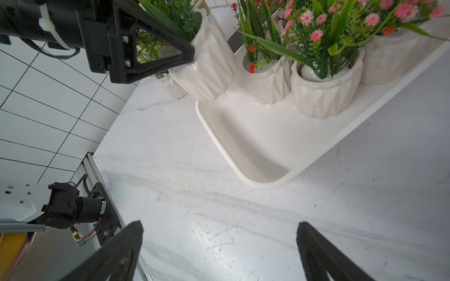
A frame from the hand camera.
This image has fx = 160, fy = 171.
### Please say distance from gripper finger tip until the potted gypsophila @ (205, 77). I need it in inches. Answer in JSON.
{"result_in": 7.0}

